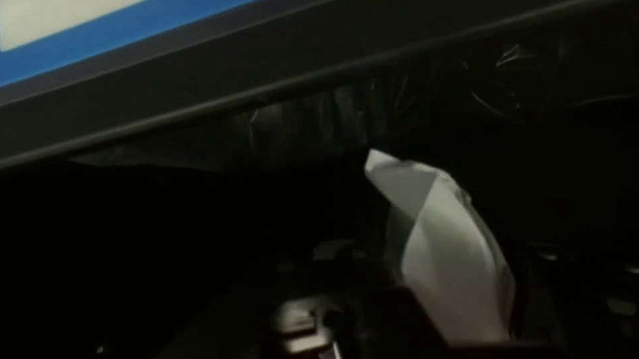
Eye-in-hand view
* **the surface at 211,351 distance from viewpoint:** 4.5 inches
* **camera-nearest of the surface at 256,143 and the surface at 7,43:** The surface at 7,43
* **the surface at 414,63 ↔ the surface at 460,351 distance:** 2.8 inches
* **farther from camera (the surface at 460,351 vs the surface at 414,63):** The surface at 414,63
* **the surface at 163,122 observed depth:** 5.7 inches
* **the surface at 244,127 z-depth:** 17.2 inches
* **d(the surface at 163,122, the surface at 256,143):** 12.0 inches
